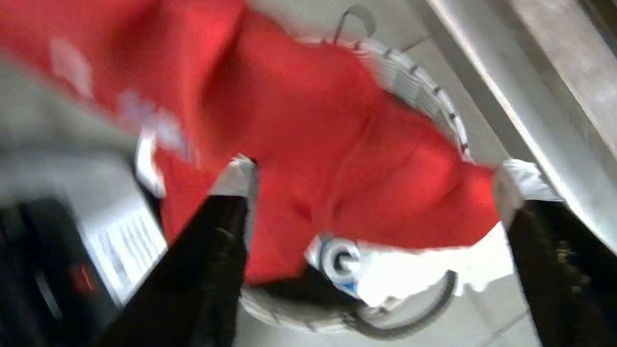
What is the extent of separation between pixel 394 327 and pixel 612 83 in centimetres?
45.1

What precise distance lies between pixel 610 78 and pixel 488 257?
0.337 m

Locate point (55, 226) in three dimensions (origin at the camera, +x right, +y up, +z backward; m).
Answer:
(-0.346, -0.073, -0.581)

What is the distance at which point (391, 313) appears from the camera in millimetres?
449

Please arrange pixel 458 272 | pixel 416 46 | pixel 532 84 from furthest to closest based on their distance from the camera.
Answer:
1. pixel 416 46
2. pixel 532 84
3. pixel 458 272

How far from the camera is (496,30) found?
67.0cm

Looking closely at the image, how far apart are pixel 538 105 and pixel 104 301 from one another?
2.457 ft

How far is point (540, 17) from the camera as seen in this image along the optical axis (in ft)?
1.807

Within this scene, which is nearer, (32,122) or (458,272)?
(458,272)

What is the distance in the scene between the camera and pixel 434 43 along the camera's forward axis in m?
0.851

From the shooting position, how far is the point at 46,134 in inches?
33.94

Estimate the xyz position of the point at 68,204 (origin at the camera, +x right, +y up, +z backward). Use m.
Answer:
(-0.330, -0.044, -0.582)

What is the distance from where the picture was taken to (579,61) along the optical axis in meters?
0.532

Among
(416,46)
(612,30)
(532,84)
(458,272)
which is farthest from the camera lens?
(416,46)

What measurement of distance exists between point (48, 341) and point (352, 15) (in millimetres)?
780

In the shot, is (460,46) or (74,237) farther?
(460,46)

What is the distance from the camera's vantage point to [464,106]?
0.823 metres

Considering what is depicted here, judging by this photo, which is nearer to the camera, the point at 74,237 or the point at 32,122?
the point at 74,237

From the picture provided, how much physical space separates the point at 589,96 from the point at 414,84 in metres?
0.255

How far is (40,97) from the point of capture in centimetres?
87.7

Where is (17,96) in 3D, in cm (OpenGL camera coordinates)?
(-59.3, 15.7, -87.9)

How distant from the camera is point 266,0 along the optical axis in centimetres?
88.7

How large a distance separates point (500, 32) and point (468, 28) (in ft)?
0.298
